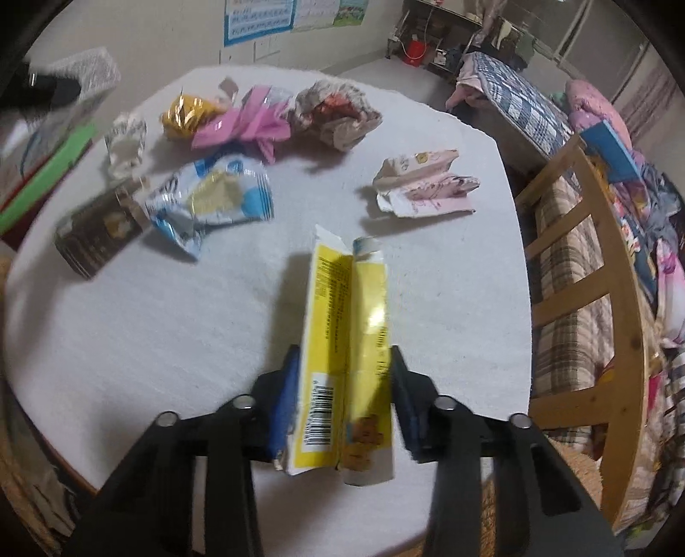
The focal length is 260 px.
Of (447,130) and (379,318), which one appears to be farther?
(447,130)

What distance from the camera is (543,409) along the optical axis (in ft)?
0.896

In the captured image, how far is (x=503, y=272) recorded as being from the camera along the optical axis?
182mm

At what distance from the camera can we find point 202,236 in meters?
0.146

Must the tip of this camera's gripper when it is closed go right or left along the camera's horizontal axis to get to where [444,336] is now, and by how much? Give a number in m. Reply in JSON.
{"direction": "right", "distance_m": 0.060}

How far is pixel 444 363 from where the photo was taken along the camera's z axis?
0.465 ft

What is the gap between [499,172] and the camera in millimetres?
251

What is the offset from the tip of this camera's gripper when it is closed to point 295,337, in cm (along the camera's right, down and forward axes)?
(-2.5, -1.2, 0.4)

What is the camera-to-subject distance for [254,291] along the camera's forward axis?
5.46 inches

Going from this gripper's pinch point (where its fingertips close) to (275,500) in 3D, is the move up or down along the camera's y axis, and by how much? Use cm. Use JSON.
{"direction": "down", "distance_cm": 6.6}

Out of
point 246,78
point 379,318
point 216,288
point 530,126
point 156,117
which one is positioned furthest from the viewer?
point 530,126

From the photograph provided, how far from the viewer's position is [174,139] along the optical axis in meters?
0.180

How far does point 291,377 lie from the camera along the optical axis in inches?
3.66

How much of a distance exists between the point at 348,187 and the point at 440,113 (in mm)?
237

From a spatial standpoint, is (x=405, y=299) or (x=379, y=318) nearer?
(x=379, y=318)

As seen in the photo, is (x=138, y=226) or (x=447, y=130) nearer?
(x=138, y=226)

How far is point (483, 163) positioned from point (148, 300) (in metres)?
0.341

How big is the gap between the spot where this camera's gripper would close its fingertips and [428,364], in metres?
0.049

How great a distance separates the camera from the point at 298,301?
141mm

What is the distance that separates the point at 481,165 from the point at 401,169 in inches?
5.56

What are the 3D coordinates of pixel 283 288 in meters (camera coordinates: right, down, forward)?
(-0.032, 0.000, 0.143)

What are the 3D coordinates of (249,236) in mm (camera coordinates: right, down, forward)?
(-57, -33, 152)

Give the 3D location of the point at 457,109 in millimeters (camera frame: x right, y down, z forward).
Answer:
(285, -445, 491)

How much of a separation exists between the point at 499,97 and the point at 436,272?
54.8 cm

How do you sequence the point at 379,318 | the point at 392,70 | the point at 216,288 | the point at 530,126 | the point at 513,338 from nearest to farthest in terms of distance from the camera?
1. the point at 379,318
2. the point at 216,288
3. the point at 513,338
4. the point at 530,126
5. the point at 392,70

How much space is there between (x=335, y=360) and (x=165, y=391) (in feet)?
0.298

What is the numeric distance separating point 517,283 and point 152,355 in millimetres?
258
